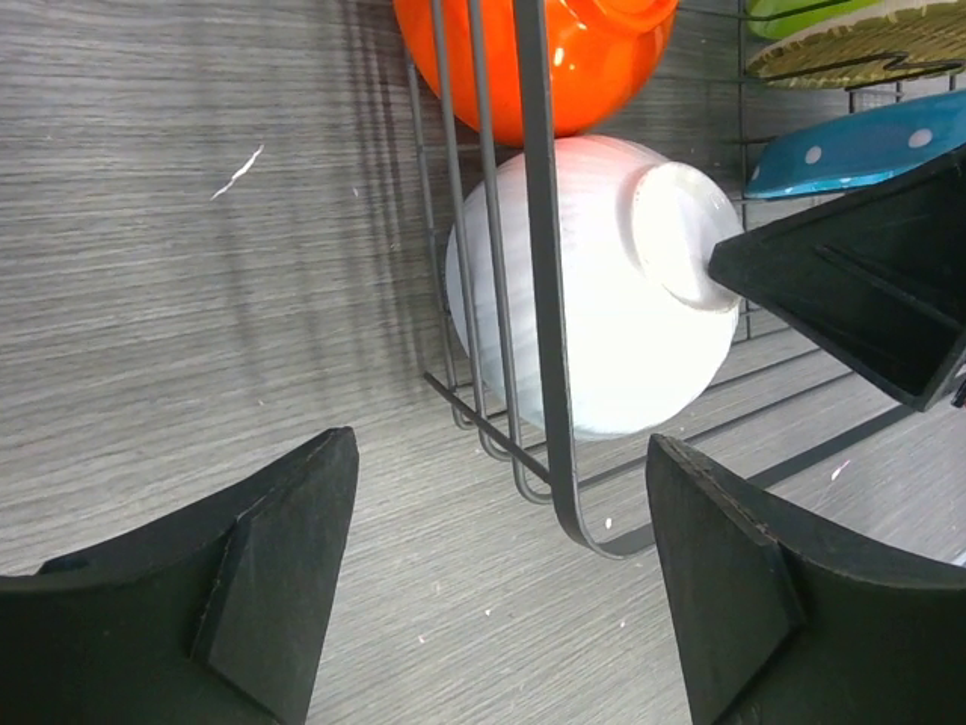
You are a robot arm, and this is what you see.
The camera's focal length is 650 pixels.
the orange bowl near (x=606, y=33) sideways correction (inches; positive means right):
1.4
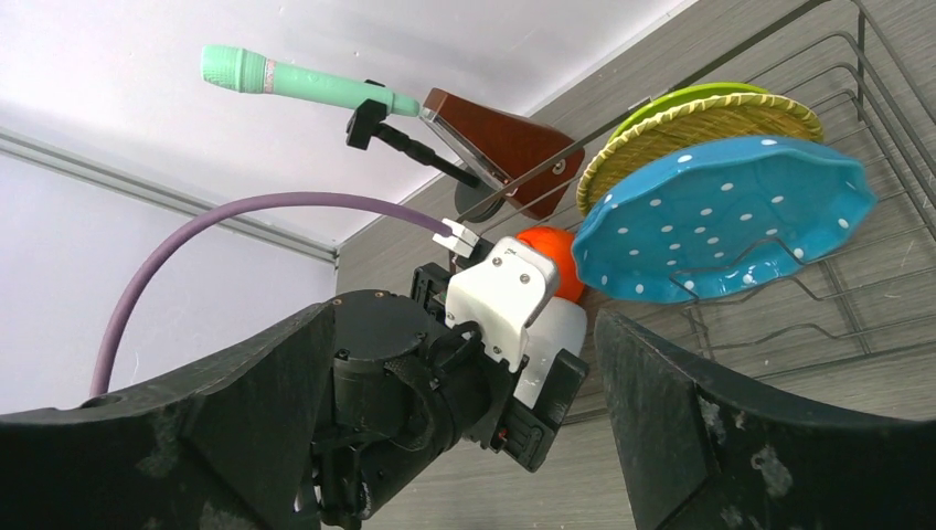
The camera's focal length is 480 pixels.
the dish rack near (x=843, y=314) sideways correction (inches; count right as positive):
11.3
